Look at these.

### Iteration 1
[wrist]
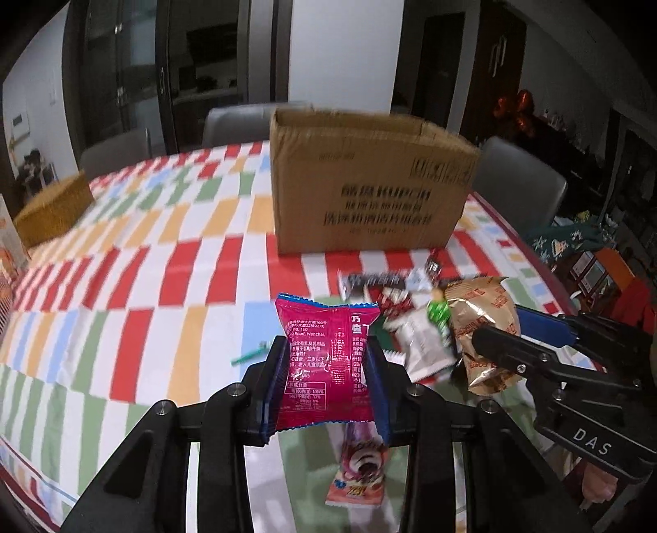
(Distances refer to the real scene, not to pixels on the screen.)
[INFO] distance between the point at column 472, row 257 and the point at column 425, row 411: 32.9 cm

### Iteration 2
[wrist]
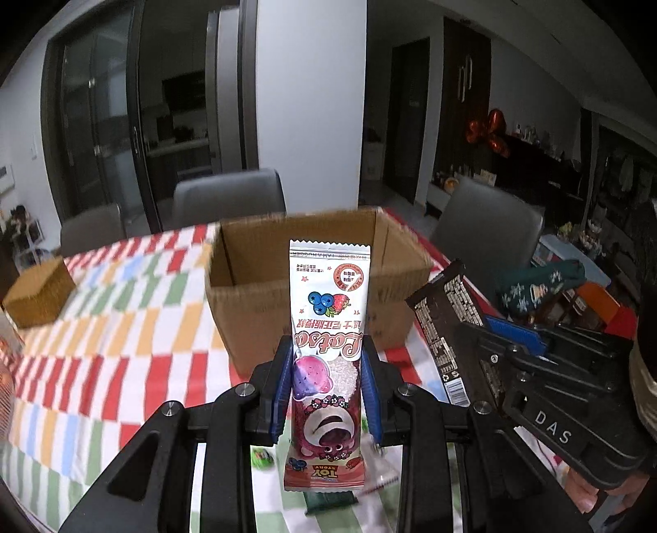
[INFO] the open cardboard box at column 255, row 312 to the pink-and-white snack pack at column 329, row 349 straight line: 13.7 cm
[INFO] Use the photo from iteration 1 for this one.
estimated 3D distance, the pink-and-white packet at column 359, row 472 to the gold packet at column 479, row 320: 12.8 cm
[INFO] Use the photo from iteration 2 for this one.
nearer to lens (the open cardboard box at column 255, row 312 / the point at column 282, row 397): The point at column 282, row 397

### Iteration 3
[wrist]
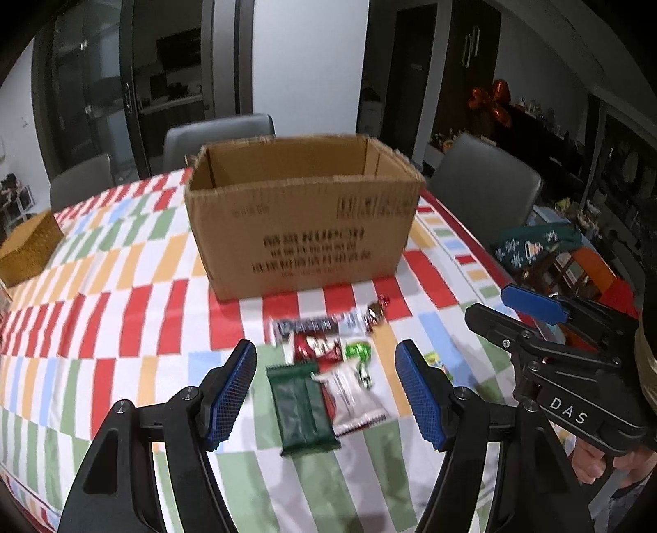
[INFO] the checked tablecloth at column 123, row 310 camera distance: 26.6 cm
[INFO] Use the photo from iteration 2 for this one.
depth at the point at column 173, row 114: 245.9 cm
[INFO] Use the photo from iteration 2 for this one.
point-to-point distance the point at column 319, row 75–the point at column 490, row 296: 130.3 cm

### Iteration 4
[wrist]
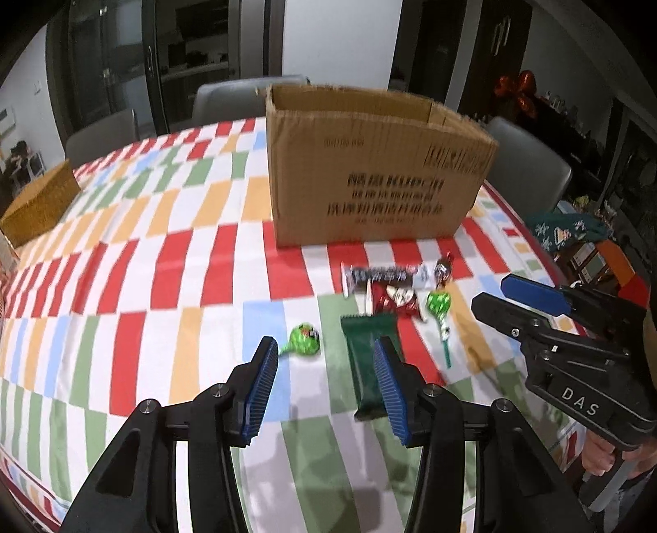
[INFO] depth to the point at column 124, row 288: 22.5 cm
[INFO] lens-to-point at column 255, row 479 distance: 13.8 cm
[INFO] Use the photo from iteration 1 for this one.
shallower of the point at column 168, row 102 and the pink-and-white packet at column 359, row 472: The pink-and-white packet at column 359, row 472
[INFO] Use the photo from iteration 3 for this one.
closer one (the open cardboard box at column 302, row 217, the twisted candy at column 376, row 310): The open cardboard box
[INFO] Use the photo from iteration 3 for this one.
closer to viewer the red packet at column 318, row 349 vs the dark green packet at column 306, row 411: The dark green packet
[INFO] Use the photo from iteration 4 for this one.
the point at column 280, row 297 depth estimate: 23.8 cm
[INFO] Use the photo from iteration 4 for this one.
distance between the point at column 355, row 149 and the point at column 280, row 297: 15.0 cm
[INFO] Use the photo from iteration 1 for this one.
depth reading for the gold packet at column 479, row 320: 12.5 cm
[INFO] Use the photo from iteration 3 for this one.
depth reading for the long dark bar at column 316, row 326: 26.3 cm
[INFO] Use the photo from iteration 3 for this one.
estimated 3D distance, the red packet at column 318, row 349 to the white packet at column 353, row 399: 6.0 cm
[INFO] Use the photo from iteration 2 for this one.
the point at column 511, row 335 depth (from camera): 12.8 cm
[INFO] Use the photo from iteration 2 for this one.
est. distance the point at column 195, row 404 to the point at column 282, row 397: 25.9 cm
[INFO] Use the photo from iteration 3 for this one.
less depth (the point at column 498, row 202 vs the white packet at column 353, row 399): The white packet at column 353, row 399
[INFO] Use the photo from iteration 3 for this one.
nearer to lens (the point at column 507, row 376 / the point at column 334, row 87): The point at column 507, row 376
